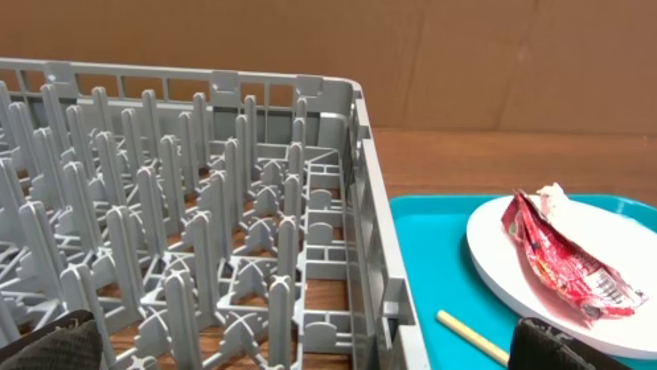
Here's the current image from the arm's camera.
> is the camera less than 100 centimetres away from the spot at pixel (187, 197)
Yep
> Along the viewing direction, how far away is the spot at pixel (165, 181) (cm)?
36.4
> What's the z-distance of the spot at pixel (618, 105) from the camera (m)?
0.648
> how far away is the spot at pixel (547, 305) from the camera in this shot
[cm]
33.0
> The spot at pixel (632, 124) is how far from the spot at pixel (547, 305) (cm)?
48.6
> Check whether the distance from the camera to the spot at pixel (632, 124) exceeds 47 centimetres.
Yep
